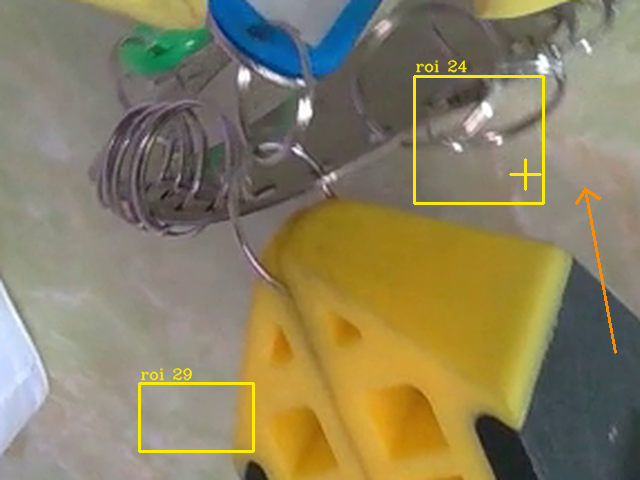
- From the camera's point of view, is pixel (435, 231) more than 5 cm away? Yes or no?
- Yes.
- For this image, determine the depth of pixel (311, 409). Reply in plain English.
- 13.1 cm or so.
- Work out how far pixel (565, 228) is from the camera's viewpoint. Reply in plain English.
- Close to 36.0 cm.
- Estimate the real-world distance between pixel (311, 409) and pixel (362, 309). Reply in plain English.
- About 2.7 cm.
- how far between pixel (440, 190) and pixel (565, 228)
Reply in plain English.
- About 5.4 cm, straight-line.
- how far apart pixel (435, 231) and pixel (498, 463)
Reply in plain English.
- That's roughly 3.5 cm.
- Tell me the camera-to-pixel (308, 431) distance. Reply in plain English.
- I'd estimate 12.9 cm.
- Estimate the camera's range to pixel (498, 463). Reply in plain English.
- Around 10.4 cm.
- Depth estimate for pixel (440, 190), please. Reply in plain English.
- Estimated at 36.8 cm.
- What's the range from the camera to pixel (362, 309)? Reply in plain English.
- 11.1 cm.
